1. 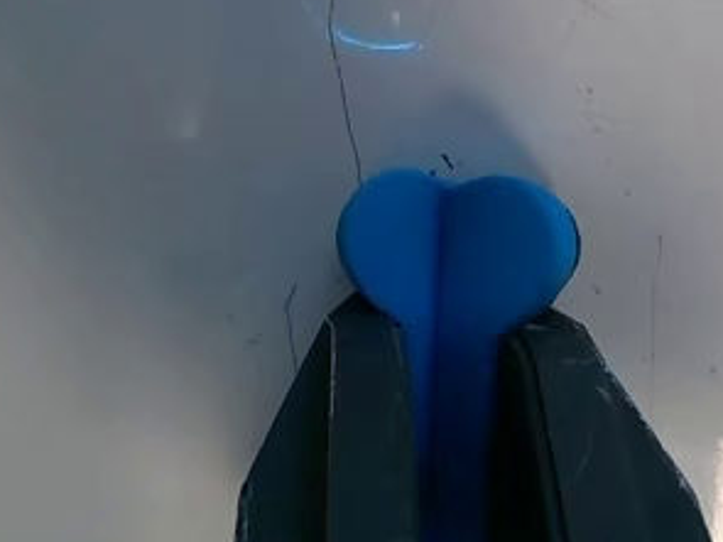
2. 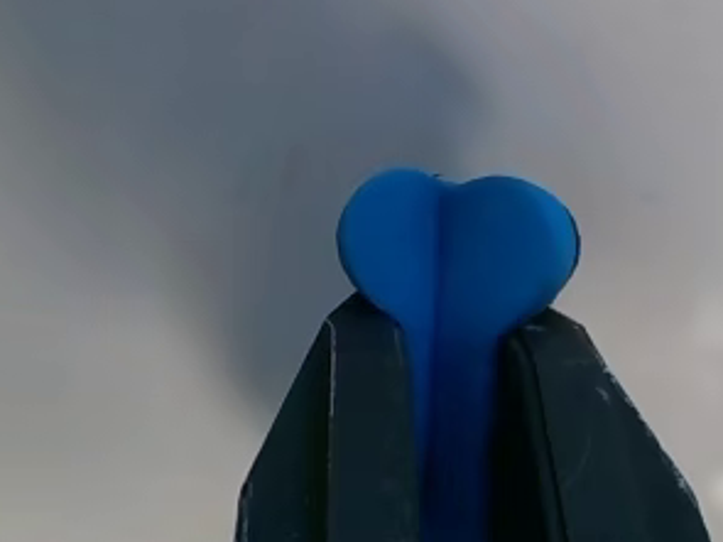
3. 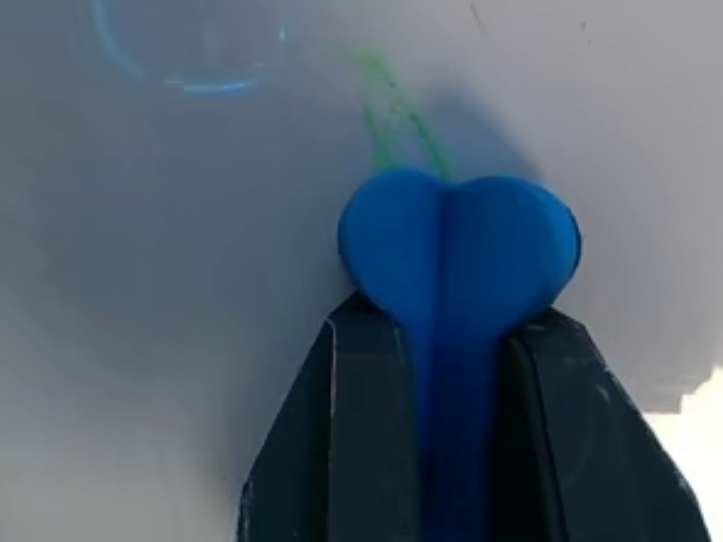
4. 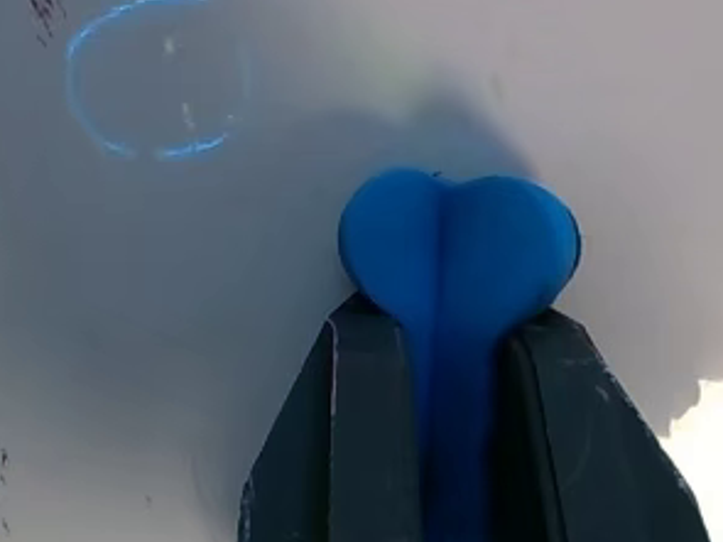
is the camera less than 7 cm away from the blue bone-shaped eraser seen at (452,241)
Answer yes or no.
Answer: No
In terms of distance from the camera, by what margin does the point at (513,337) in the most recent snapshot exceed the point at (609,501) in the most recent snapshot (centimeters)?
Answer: Depth difference is 2.3 cm.
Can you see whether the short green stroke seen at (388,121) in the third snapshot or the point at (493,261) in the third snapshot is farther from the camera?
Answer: That would be the short green stroke seen at (388,121) in the third snapshot.
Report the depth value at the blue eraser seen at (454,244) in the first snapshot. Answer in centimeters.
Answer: Roughly 11.3 cm.
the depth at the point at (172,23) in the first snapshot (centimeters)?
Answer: 13.1 cm from the camera.
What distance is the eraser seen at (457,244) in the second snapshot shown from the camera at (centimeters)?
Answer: Looks like 10.9 cm.
